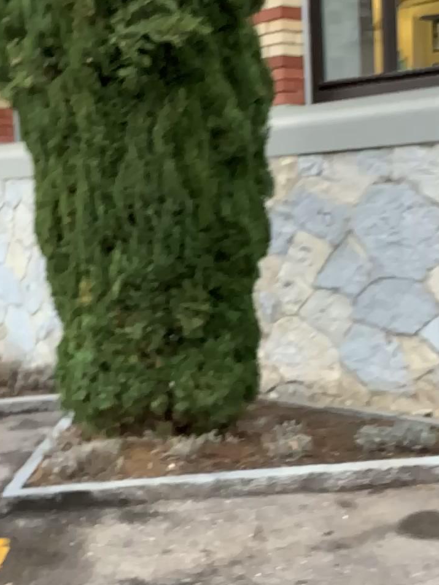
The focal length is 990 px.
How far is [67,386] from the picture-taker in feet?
16.1

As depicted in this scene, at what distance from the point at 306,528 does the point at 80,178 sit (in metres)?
1.92

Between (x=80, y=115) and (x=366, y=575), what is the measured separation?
2.43 m

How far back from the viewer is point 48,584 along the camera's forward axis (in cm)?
365

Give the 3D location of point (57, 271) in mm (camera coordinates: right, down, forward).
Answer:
(-801, -105, 4875)

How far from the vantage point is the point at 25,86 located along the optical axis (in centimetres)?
474

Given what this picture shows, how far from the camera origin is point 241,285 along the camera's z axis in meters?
4.87

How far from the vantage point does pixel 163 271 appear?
183 inches

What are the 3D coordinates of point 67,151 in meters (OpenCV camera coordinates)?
(-0.73, -0.67, 4.70)

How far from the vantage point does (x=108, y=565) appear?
3788mm

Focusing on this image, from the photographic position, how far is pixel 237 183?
4798 millimetres

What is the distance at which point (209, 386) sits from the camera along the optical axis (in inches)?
190

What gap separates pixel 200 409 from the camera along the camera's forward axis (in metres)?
4.86

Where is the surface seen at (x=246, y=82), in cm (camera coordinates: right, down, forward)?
(13, -102, 479)
